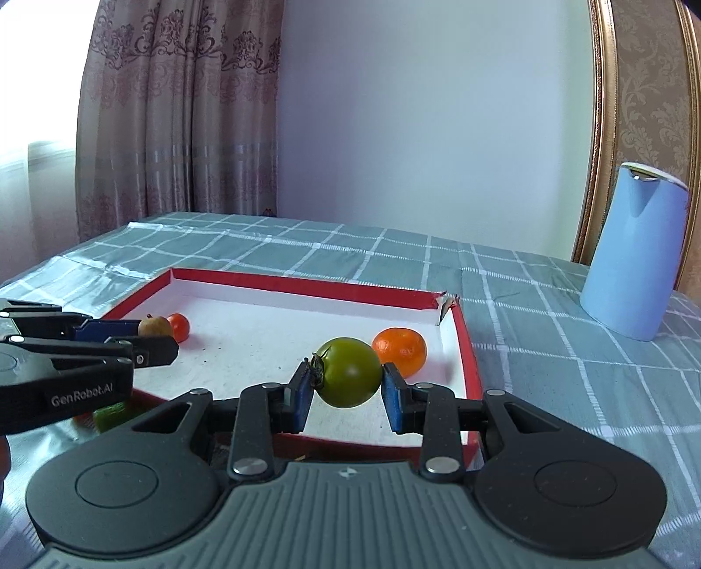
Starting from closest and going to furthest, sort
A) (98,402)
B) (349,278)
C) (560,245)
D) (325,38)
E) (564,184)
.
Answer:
(98,402), (349,278), (564,184), (560,245), (325,38)

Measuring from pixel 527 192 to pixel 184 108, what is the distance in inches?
46.01

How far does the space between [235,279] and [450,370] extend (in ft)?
0.78

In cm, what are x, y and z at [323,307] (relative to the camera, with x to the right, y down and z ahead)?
(-2.5, 1.7, 33.9)

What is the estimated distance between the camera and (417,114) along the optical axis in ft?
3.28

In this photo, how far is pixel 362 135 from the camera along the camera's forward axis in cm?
112.4

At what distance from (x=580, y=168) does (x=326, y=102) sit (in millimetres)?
952

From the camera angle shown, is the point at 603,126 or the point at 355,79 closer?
the point at 603,126

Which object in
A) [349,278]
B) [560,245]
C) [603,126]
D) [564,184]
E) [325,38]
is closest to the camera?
[349,278]

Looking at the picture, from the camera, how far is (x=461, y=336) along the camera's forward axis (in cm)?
26.2

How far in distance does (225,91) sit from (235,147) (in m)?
0.24

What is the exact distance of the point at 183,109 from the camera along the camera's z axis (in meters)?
0.87

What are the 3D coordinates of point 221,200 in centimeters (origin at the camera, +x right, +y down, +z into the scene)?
(-48.0, -34.8, 115.8)

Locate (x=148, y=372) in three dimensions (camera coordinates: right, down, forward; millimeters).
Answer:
(-166, 68, 233)

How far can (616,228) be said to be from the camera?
0.33 meters

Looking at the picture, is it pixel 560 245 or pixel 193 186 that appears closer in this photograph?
pixel 560 245

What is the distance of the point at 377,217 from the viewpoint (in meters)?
1.22

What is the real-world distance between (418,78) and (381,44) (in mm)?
204

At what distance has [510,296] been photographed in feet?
1.33

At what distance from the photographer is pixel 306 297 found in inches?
13.38

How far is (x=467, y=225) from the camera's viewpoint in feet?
3.47

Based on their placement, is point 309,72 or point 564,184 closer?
point 564,184

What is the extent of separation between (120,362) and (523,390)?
11.18 inches
